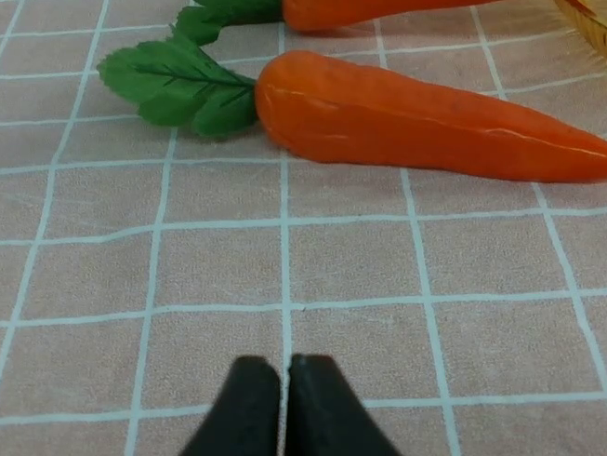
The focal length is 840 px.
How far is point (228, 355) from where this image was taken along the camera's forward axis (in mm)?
273

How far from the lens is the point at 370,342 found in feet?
0.899

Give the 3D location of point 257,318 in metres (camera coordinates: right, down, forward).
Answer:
(-0.016, 0.031, 0.283)

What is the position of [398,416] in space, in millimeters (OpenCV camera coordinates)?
(28, 56, 255)

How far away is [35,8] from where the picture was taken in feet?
1.473

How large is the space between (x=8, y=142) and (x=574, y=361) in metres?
0.246

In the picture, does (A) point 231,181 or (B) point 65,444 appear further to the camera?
(A) point 231,181

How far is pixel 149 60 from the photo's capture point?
1.092 feet

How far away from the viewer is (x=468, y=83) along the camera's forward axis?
37.4 cm

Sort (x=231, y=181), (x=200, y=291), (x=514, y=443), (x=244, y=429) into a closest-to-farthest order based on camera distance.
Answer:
(x=244, y=429)
(x=514, y=443)
(x=200, y=291)
(x=231, y=181)

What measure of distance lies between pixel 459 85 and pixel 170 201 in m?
0.140

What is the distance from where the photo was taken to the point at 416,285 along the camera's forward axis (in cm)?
29.1

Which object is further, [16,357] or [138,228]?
[138,228]

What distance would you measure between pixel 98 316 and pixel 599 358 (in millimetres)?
163

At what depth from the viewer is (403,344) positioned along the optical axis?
0.273 metres

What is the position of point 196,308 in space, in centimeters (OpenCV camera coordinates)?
(-3.7, 2.8, 28.7)

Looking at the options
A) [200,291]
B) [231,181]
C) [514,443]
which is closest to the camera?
[514,443]

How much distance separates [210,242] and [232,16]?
5.93 inches

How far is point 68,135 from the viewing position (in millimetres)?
363

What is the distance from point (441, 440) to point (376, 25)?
232mm

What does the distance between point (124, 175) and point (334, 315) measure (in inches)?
4.49

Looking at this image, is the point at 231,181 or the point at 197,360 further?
the point at 231,181

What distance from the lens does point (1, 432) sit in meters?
0.256
